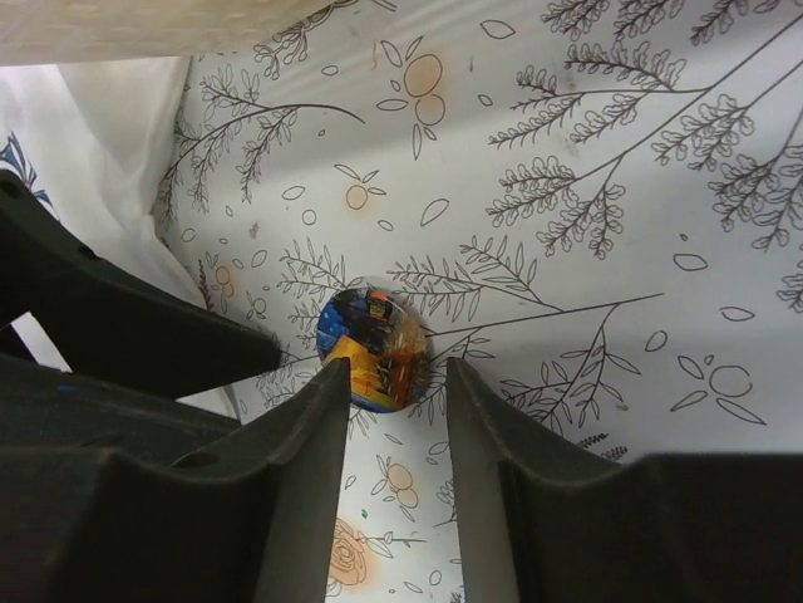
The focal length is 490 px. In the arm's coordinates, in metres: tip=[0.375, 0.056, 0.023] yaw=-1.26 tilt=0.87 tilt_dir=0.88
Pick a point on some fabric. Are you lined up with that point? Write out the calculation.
Fabric: at (567, 176)
Where the gripper would land if lowered straight down: (412, 363)
Gap right in the picture: about 0.045 m
Gap up in the picture: about 0.055 m
Picture right, in the arm's axes = (cos(yaw), sin(yaw)) = (cos(-1.26), sin(-1.26)) = (0.306, -0.952)
Picture up, in the arm's axes = (-sin(yaw), cos(yaw)) = (0.952, 0.306)
Move = gap right * picture right + gap up * picture up = 0.045 * (0.306, -0.952) + 0.055 * (0.952, 0.306) = (0.066, -0.026) m
Goal = tip + move = (0.375, 0.056) + (0.066, -0.026) = (0.441, 0.030) m
Distance to move = sqrt(0.066^2 + (-0.026)^2) = 0.071 m
Lined up (within 0.02 m)? 0.071 >= 0.02, so no
